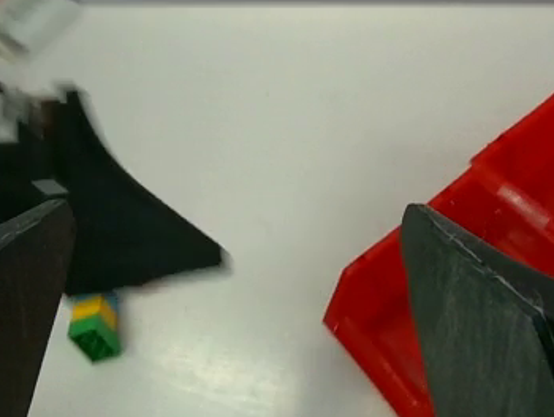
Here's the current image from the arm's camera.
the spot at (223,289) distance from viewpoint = 61 centimeters
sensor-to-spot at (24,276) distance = 12 centimeters
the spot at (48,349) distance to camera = 64 centimeters
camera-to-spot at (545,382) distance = 8 centimeters
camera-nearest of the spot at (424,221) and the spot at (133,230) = the spot at (424,221)
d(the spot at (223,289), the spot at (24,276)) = 50 centimeters
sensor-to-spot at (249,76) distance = 73 centimeters
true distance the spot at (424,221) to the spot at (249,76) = 63 centimeters
